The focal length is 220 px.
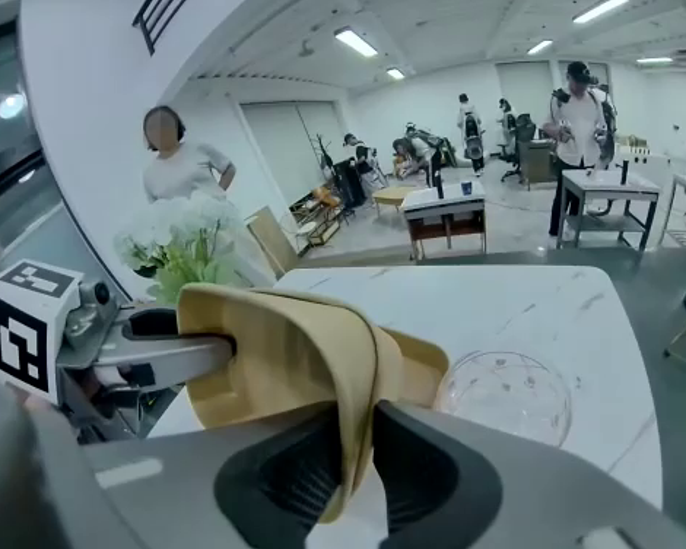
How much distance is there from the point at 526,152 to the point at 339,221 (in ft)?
11.097

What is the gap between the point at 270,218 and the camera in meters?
3.078

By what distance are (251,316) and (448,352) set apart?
0.226 metres

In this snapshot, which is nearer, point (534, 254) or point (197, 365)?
point (197, 365)

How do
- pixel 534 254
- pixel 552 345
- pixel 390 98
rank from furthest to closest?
pixel 390 98 > pixel 534 254 > pixel 552 345

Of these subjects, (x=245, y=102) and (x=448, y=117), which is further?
(x=448, y=117)

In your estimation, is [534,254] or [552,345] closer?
[552,345]

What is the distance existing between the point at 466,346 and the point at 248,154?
11.609ft

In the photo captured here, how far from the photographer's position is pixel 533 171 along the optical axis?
2.557 metres

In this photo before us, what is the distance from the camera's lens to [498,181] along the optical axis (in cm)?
328.7

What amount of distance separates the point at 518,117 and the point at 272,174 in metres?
4.071

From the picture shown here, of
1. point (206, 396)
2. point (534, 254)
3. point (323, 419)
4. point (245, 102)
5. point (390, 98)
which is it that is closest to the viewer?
point (323, 419)

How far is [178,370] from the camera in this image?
133mm

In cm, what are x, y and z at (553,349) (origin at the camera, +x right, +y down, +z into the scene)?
(24.2, 8.3, 18.0)

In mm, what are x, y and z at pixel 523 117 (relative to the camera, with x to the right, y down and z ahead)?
(2766, -2604, 2480)

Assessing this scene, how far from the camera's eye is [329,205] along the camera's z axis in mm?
4054

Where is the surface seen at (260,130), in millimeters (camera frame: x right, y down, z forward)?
(-1351, -2312, 3205)

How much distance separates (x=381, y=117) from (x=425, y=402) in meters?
6.210

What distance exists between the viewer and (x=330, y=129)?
4.890 meters

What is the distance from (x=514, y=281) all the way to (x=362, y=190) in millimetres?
4708

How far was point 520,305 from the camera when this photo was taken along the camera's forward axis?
249 millimetres

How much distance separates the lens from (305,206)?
141.54 inches

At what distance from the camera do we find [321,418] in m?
0.079
